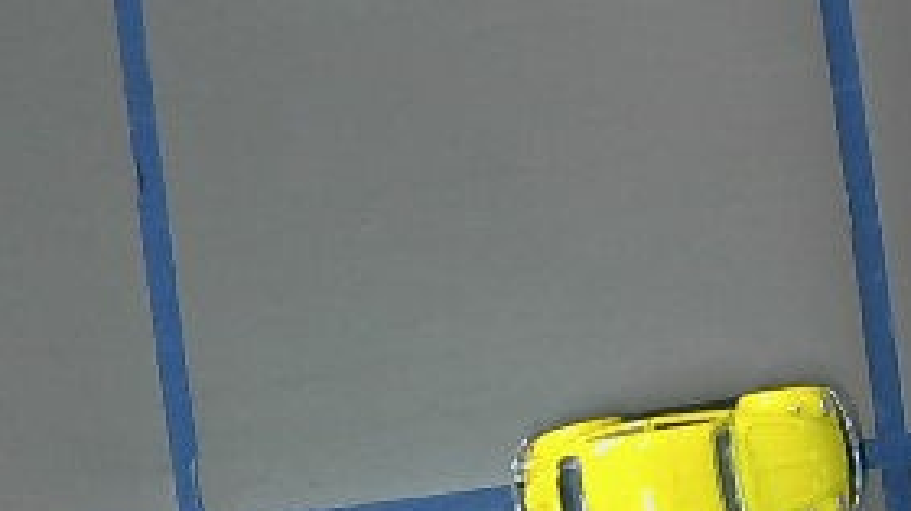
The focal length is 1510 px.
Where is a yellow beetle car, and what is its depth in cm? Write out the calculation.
Pixel: (613, 489)
Edges: (515, 501), (860, 452)
Size in the image = sqrt((860 - 515)**2 + (501 - 452)**2) = 348 px
Physical size ~ 11.2 cm
Depth = focal length * physical size / size in the image = 1510 * 11.2 / 348 = 48.6 cm
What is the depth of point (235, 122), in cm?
50.9
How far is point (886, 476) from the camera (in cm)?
50.3
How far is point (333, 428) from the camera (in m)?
0.51
